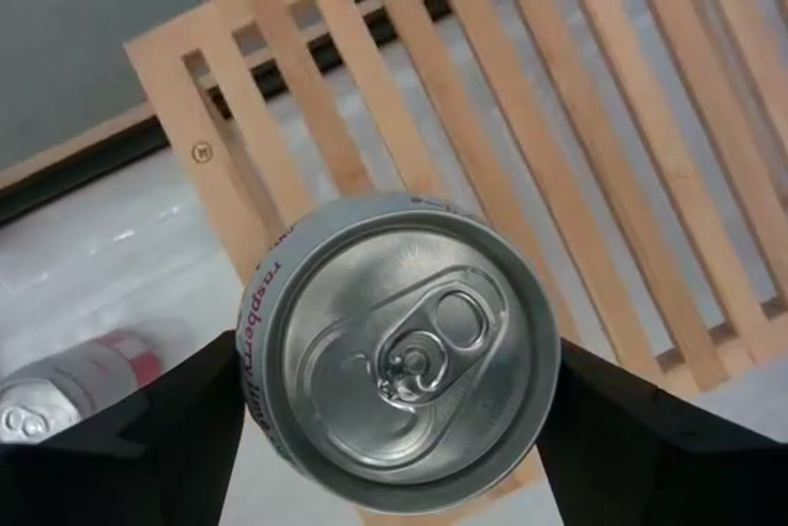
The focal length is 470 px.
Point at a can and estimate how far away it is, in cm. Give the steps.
Position in the image: (400, 341)
Edges: (257, 270), (538, 431)
Size in pixels = sqrt((538 - 257)^2 + (431 - 270)^2) = 324 px
True size: about 6.0 cm
Depth = focal length * true size / size in pixels = 470 * 6.0 / 324 = 8.7 cm
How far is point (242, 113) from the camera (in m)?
0.201
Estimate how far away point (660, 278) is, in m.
0.210
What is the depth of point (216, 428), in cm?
8.3
